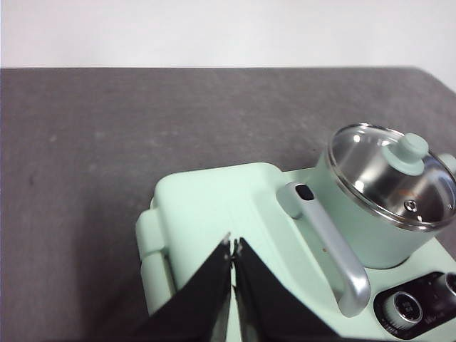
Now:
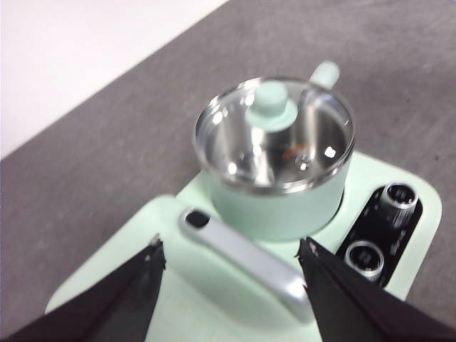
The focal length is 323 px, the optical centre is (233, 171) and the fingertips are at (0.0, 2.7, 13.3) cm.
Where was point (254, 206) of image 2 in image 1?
[350, 209]
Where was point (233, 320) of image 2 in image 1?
[289, 273]
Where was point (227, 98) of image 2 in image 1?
[372, 131]
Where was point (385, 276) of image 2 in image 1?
[412, 333]
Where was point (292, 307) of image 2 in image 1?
[344, 296]
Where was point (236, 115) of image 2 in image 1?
[368, 145]
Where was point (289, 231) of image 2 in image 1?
[359, 251]
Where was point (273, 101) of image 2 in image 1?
[415, 149]
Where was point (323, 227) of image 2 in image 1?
[379, 268]
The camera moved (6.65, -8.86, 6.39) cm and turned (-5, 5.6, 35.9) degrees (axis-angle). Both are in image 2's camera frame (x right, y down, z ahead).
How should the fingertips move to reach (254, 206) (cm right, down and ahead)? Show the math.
Match in image 1: (350, 209)
Lens distortion: small
With the camera's turn undone = (350, 209) rotated by (5, -5.6, -35.9) degrees = (309, 118)
Disparity in y = 118 - 206 = -88 px
Pixels from centre = 118 - 171 = -53 px
Depth = (focal length * move down - pixels from centre * move ahead) / disparity = (323 * (-8.86) - (-53) * 6.39) / (-88) = (-2861.78 - (-338.67)) / (-88) = -2523.11 / (-88) = 28.7 cm
Right of the camera = (x - centre x) * depth / focal length = (254 - 233) * 28.7 / 323 = 1.9 cm
Down from the camera = (y - centre y) * depth / focal length = (206 - 171) * 28.7 / 323 = 3.1 cm
Offset = (right, down, depth) - fingertips = (1.9, 3.1, 28.7) - (0.0, 2.7, 13.3) = (1.9, 0.4, 15.4) cm
Between the fingers? no
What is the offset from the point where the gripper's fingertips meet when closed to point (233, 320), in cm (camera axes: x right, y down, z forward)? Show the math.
Match in image 1: (289, 273)
Lens distortion: small
With the camera's turn undone = (289, 273) rotated by (5, -5.6, -35.9) degrees = (297, 202)
Disparity in y = 202 - 320 = -118 px
Pixels from centre = 202 - 171 = 31 px
Depth = (focal length * move down - pixels from centre * move ahead) / disparity = (323 * (-8.86) - 31 * 6.39) / (-118) = (-2861.78 - 198.09) / (-118) = -3059.87 / (-118) = 25.9 cm
Right of the camera = (x - centre x) * depth / focal length = (233 - 233) * 25.9 / 323 = 0.0 cm
Down from the camera = (y - centre y) * depth / focal length = (320 - 171) * 25.9 / 323 = 11.9 cm
Offset = (right, down, depth) - fingertips = (0.0, 11.9, 25.9) - (0.0, 2.7, 13.3) = (0.0, 9.2, 12.6) cm
Between the fingers? no
